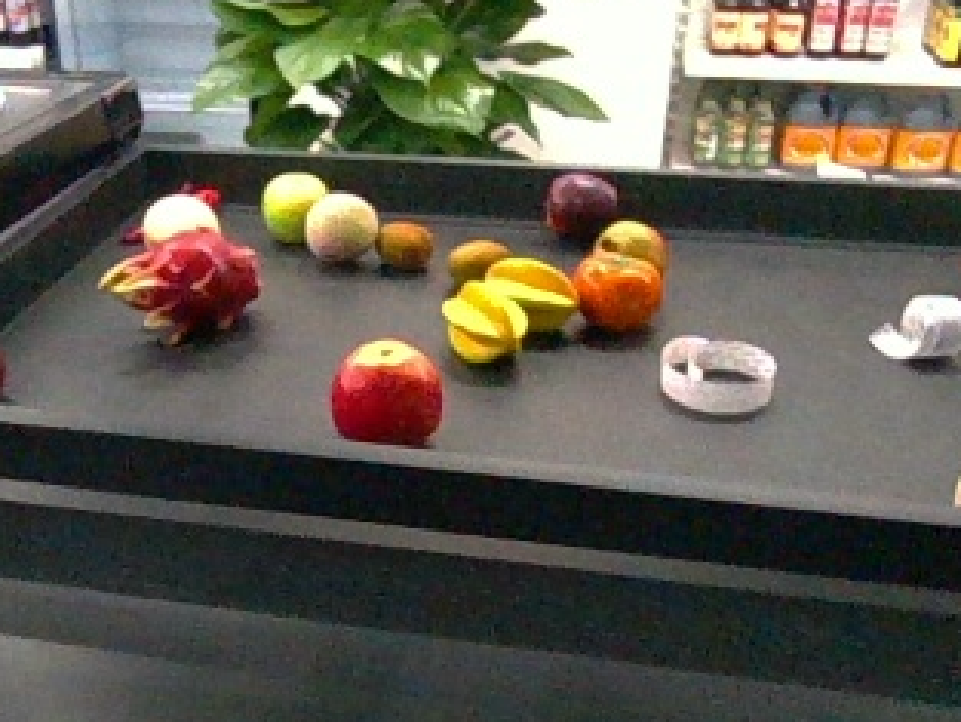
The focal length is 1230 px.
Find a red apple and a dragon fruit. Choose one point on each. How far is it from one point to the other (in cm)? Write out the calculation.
Red apple: pixel (388, 400), depth ≈ 100.5 cm
Dragon fruit: pixel (191, 281), depth ≈ 121.5 cm
Offset across the image ≈ 22.8 cm
Depth offset = 121.5 - 100.5 = 21.0 cm
Distance = √(offset across the image² + depth offset²) = √(22.8² + 21.0²) = 31.0 cm
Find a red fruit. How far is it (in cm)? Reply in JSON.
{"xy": [578, 204], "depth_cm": 144.6}
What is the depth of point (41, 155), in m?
1.46
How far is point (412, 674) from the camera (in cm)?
77.6
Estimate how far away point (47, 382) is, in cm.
115.4
